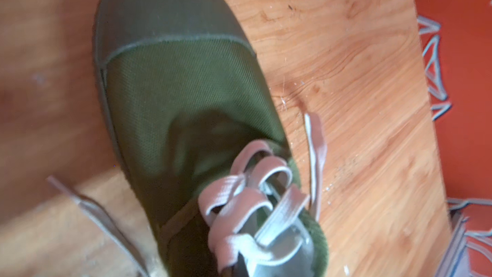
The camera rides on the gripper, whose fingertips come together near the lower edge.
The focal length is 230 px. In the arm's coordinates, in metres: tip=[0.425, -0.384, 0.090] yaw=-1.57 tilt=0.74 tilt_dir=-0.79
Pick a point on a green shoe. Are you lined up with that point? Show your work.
Green shoe: pixel (158, 61)
Where the gripper would land, going straight down: (171, 219)
Gap right in the image: about -0.020 m
Gap up in the image: about 0.085 m
Image right, in the arm's axes = (cos(yaw), sin(yaw)) = (cos(-1.57), sin(-1.57)) = (0.001, -1.000)
Image up, in the arm's axes = (-sin(yaw), cos(yaw)) = (1.000, 0.001)
Move = gap right * image right + gap up * image up = -0.020 * (0.001, -1.000) + 0.085 * (1.000, 0.001) = (0.085, 0.020) m
New position = tip + move = (0.425, -0.384) + (0.085, 0.020) = (0.510, -0.364) m
Distance to move = sqrt(0.085^2 + 0.020^2) = 0.087 m
Lined up (within 0.02 m)? 0.087 >= 0.02, so no
